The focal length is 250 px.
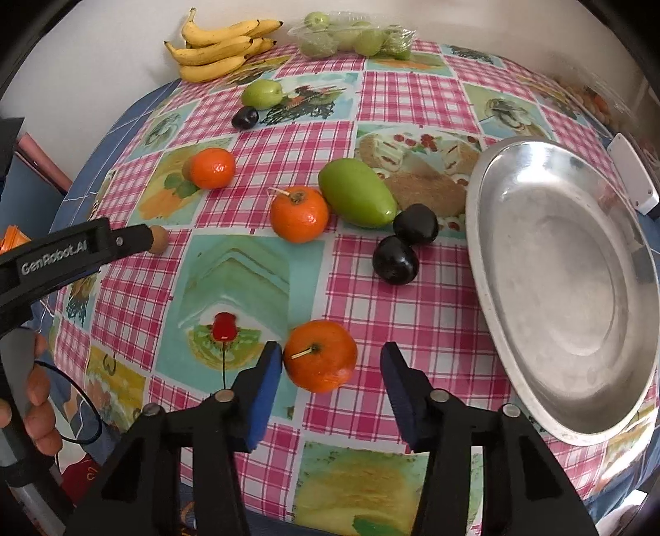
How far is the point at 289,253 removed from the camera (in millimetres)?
168

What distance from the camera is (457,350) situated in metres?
0.130

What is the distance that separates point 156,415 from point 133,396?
5.70 inches

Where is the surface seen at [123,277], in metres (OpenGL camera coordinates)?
(-0.204, 0.006, -0.191)

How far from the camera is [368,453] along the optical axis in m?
0.117

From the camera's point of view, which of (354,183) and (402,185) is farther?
(402,185)

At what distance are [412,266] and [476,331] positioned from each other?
0.057 metres

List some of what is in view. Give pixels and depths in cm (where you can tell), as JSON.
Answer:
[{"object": "empty steel plate", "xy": [565, 280]}, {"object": "dark plum", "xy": [245, 117], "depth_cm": 21.1}, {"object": "green fruit", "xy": [261, 94], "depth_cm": 21.2}, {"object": "green mango", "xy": [355, 192], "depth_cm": 14.1}]

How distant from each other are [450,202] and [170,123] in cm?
40.7

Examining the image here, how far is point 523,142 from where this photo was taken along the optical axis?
13.2 centimetres

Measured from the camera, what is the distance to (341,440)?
4.81 inches

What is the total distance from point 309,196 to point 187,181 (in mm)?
161

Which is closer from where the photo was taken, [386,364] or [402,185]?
[386,364]

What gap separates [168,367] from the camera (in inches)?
5.99

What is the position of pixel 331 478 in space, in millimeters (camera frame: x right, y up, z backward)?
(2, -111, -113)

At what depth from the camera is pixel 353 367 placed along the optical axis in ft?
0.386

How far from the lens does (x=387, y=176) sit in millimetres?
178

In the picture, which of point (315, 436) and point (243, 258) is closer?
point (315, 436)
